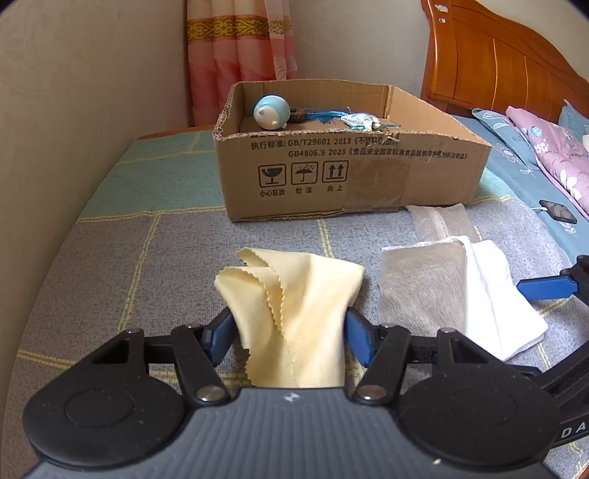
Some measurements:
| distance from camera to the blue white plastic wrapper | 0.31 m |
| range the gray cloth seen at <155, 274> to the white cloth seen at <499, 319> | 0.25 m |
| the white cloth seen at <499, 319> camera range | 0.15 m |
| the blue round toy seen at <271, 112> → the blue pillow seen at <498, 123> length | 1.04 m |
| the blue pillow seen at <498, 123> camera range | 0.79 m |
